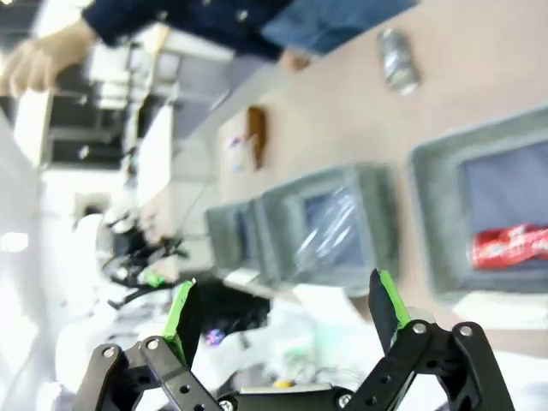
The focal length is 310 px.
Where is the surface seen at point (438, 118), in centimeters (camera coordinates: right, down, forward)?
(24.8, -13.9, 39.1)

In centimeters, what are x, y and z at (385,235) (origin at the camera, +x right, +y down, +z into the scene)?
(17.8, 3.1, 45.0)

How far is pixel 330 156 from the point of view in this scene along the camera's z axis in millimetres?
613

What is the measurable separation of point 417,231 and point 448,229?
71mm

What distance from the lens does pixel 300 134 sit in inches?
27.66

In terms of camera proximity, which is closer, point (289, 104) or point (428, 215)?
point (428, 215)

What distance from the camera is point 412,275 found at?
0.438 meters

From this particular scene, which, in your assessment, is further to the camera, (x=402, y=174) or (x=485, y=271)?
(x=402, y=174)

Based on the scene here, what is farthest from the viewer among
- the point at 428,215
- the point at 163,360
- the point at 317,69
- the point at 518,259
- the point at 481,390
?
the point at 317,69

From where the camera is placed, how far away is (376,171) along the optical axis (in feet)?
1.510

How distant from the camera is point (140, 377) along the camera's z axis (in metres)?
0.095

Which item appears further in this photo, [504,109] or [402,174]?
[402,174]

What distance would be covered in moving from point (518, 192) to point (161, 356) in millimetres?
383

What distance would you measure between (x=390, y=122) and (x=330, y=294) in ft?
0.989

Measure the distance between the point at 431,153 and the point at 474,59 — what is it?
6.31 inches

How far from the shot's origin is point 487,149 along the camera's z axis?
0.309 meters

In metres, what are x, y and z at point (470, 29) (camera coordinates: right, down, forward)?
(0.283, -0.258, 0.312)

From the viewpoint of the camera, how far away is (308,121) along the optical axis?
0.677 metres

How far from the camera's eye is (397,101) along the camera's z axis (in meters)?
0.460

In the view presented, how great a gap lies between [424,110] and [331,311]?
1.204 feet

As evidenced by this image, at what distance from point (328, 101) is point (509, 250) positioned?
46.1 cm

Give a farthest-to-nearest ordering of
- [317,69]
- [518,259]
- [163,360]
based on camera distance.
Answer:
[317,69], [518,259], [163,360]

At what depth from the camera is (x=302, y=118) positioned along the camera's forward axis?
2.281 ft
